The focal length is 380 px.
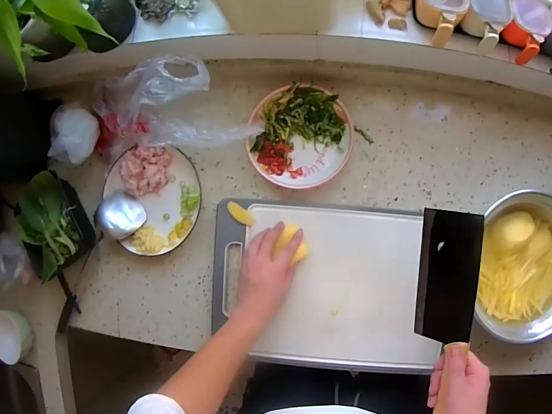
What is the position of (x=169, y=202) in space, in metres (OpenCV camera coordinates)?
(-0.198, -0.010, 0.679)

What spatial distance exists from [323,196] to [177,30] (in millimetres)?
376

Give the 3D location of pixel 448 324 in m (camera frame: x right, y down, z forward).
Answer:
(0.229, 0.153, 0.443)

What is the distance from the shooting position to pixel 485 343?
59.4 centimetres

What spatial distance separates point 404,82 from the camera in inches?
23.73

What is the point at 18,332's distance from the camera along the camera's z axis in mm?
681

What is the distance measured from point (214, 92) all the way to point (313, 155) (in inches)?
8.88

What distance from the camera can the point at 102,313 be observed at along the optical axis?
705 mm

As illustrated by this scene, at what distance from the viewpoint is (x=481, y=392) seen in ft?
1.264

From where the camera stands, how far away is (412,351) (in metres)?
0.605

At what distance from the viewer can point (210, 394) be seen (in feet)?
1.429

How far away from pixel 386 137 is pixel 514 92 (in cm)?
26.5

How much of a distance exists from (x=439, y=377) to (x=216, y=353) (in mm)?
312

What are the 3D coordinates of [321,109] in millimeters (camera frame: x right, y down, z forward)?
(76, -168, 627)

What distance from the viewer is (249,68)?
2.085 feet

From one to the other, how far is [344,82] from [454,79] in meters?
0.195

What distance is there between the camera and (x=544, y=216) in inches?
21.19

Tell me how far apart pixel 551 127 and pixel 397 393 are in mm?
598
